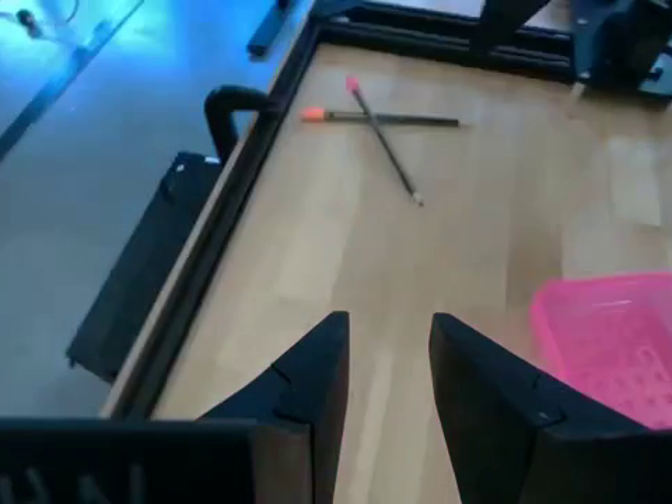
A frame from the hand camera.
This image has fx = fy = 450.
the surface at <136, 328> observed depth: 75 cm.
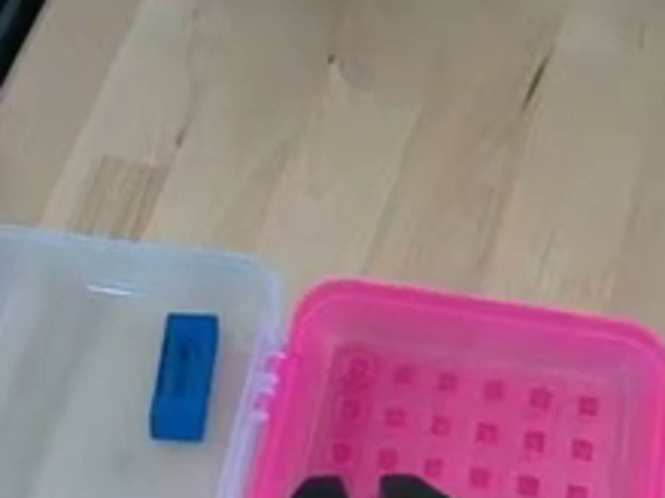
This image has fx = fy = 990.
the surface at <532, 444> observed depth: 36 cm.
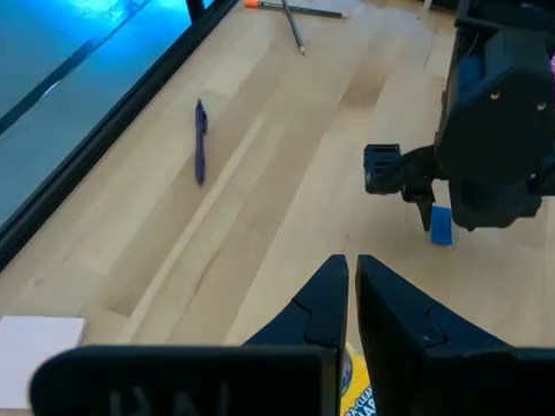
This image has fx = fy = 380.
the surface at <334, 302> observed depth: 7 cm.
